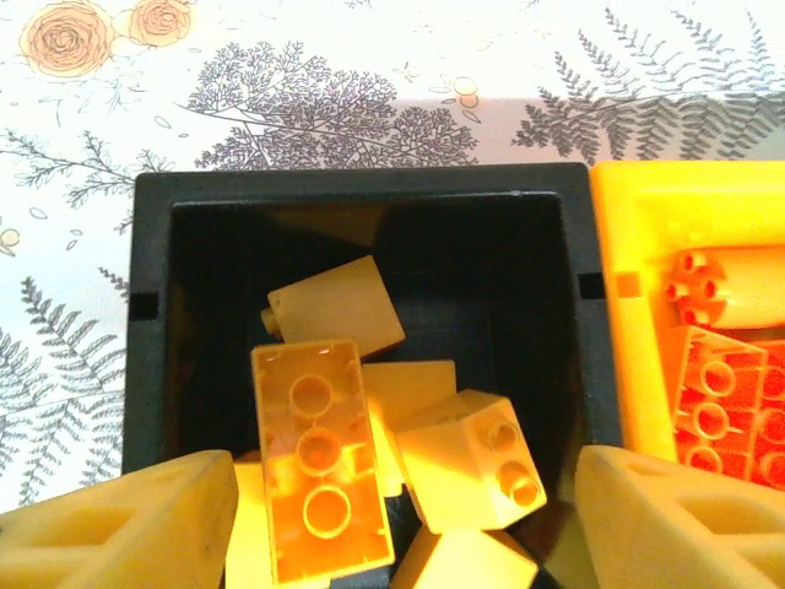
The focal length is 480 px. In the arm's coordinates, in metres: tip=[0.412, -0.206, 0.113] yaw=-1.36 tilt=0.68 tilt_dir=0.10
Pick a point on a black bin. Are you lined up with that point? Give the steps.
Black bin: pixel (355, 183)
Going straight down, the gripper lands at: (389, 447)
Error right in the image ~ -0.011 m
Error up in the image ~ 0.069 m
Image right, in the arm's axes = (cos(yaw), sin(yaw)) = (cos(-1.36), sin(-1.36)) = (0.209, -0.978)
Image up, in the arm's axes = (-sin(yaw), cos(yaw)) = (0.978, 0.209)
Move = error right * image right + error up * image up = -0.011 * (0.209, -0.978) + 0.069 * (0.978, 0.209) = (0.065, 0.025) m
New position = tip + move = (0.412, -0.206) + (0.065, 0.025) = (0.477, -0.181) m
Distance to move = sqrt(0.065**2 + 0.025**2) = 0.070 m
Lined up (within 0.02 m)? 0.070 >= 0.02, so no
